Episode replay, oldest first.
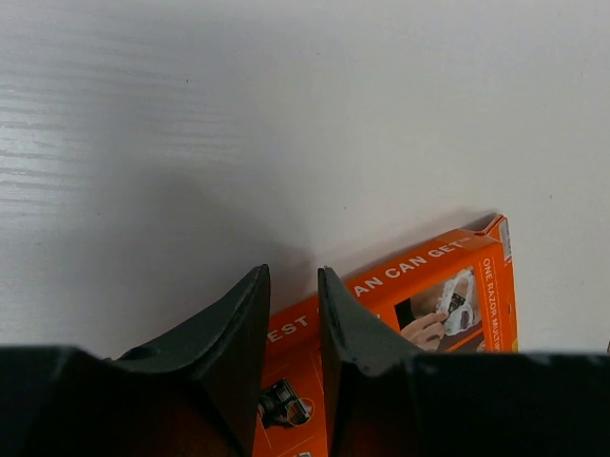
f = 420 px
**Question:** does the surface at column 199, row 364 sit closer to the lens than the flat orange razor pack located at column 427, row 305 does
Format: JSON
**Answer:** {"answer": true}

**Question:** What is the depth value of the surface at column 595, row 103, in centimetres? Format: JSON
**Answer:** {"answer_cm": 21.2}

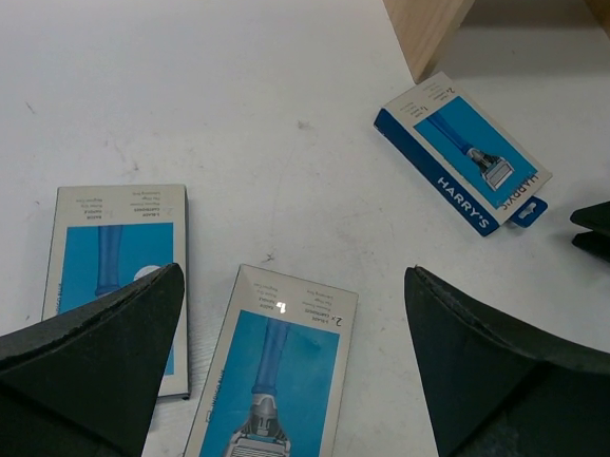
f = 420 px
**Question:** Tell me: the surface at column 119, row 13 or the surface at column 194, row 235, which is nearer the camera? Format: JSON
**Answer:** {"answer": "surface at column 194, row 235"}

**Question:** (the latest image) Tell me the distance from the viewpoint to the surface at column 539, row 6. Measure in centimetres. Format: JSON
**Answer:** {"answer_cm": 67.1}

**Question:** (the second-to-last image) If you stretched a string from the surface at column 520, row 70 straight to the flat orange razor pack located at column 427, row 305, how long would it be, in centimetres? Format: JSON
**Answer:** {"answer_cm": 11.6}

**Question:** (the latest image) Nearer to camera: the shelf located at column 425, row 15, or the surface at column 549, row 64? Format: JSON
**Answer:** {"answer": "shelf located at column 425, row 15"}

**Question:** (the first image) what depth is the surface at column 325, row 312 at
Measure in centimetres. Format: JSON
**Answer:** {"answer_cm": 10.0}

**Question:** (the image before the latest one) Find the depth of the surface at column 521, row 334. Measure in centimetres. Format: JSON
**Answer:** {"answer_cm": 22.8}

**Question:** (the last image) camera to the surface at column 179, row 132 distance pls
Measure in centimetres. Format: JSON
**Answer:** {"answer_cm": 45.6}

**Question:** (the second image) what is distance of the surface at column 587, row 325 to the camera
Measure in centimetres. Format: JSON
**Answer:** {"answer_cm": 44.6}

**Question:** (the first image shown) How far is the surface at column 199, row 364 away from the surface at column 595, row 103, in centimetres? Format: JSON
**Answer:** {"answer_cm": 23.9}

